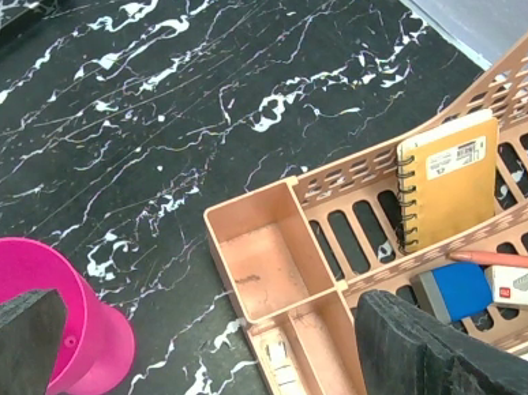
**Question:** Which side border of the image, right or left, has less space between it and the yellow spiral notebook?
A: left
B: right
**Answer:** B

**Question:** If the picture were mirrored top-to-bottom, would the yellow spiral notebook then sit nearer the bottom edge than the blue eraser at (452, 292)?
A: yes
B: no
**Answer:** A

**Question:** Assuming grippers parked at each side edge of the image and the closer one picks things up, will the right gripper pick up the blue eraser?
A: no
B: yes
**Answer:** B

